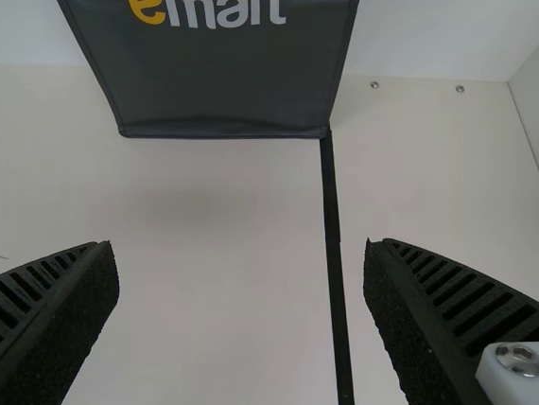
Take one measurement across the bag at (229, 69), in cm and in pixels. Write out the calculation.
True size ≈ 29.0 cm
Opposite edges: (92, 69), (341, 69)
Apparent size = 341 − 92 = 249 px
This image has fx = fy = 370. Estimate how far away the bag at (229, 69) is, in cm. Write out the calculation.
Distance from the camera = focal length × true size / apparent size = 370 × 29.0 / 249 = 43.1 cm
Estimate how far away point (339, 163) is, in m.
0.524
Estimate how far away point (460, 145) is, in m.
0.549
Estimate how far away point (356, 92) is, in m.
0.583
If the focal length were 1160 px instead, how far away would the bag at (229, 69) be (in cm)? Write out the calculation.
Distance from the camera = focal length × true size / apparent size = 1160 × 29.0 / 249 = 135.1 cm
